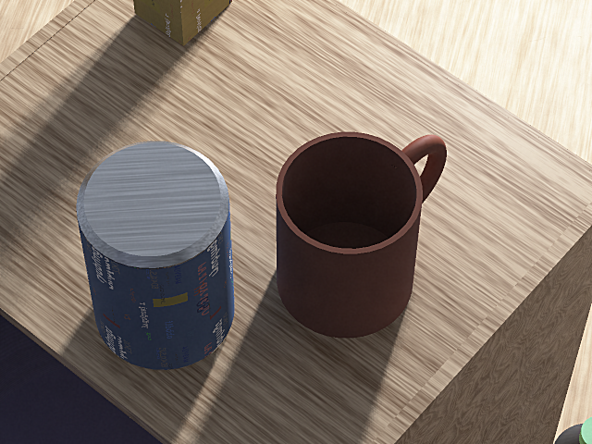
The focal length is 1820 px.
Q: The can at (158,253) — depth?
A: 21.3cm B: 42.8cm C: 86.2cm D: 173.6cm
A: C
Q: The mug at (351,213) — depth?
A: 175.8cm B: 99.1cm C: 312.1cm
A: B
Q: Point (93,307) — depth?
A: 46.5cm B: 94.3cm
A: B
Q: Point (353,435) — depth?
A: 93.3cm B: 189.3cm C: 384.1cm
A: A
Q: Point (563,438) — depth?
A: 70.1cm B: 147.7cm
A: B
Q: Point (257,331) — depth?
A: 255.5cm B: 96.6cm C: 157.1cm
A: B
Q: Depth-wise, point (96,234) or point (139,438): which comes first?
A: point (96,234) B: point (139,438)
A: A
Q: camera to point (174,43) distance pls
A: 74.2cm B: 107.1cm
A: B
